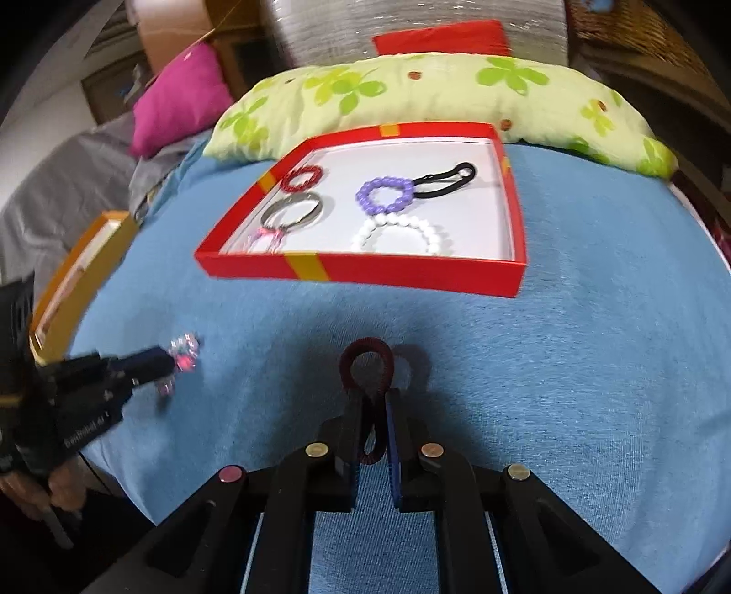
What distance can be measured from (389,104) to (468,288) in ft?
1.019

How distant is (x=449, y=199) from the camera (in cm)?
22.1

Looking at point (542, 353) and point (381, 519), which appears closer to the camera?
point (381, 519)

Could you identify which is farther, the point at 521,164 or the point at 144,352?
the point at 521,164

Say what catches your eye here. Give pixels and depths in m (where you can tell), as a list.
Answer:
- orange box (77,292)
- red box (365,273): 0.177 m
- dark red hair tie (368,360)

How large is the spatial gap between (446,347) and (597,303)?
4.46 inches

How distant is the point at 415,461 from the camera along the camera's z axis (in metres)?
0.077

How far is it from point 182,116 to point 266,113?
1.614ft

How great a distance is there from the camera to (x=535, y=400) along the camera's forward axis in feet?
0.396

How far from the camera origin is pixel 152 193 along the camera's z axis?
49.7 cm

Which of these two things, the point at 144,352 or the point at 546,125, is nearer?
the point at 144,352

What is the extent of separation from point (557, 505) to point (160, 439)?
236 millimetres

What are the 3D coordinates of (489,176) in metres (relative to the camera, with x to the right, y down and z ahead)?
(0.120, -0.147, 0.236)

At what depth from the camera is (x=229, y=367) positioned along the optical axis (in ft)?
0.572

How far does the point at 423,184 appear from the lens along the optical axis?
9.49 inches

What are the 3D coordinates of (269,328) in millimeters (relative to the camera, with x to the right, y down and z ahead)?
(-69, 4, 184)

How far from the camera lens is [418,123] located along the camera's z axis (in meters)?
0.296

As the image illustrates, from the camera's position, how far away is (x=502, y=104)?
0.245 m
